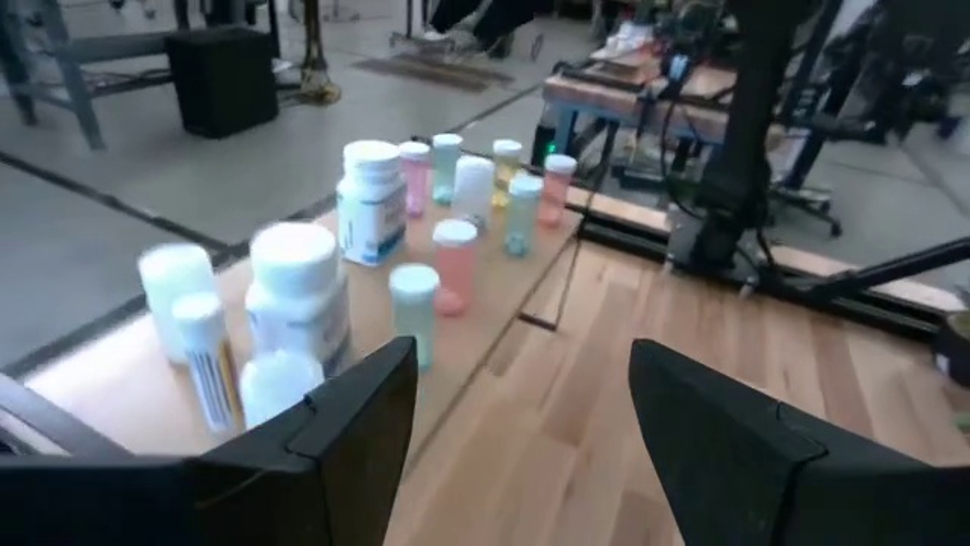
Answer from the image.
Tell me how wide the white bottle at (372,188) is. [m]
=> 0.047 m.
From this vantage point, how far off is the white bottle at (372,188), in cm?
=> 33.9 cm.
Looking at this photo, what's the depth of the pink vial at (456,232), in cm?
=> 30.5 cm.
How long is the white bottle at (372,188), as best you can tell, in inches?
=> 3.5 in.
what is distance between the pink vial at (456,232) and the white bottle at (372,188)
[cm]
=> 7.7 cm.
